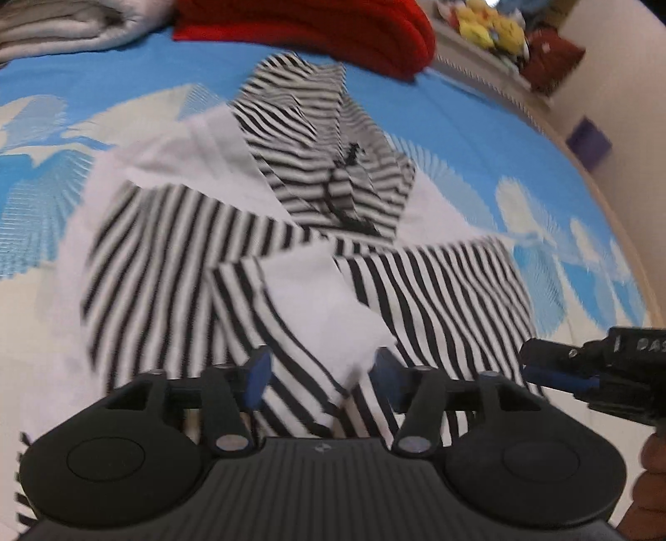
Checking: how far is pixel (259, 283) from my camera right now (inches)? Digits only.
8.3
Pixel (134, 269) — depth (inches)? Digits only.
7.7
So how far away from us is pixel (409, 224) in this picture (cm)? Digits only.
31.3
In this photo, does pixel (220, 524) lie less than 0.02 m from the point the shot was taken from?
No.
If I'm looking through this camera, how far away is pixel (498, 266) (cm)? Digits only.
32.5
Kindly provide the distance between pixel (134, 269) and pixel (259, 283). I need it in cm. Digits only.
9.5
